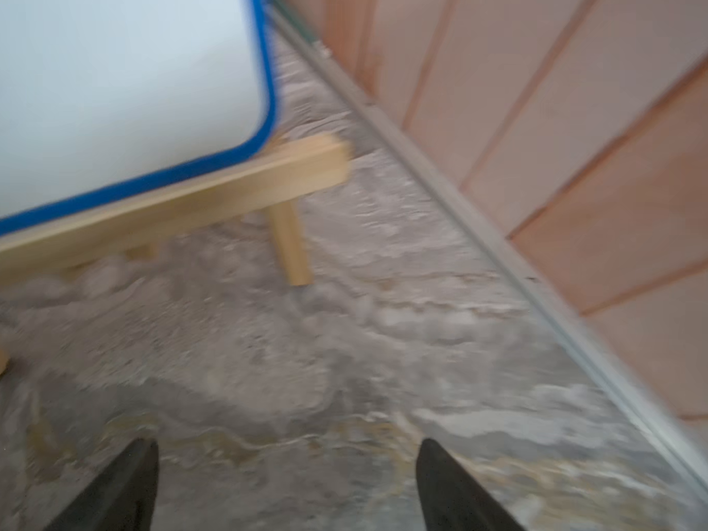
How far apart, point to point, are the blue-rimmed white board at (x=26, y=89) and the spot at pixel (x=296, y=269) in cm? Don't guess: give "absent" if it isn't shown. 13.4
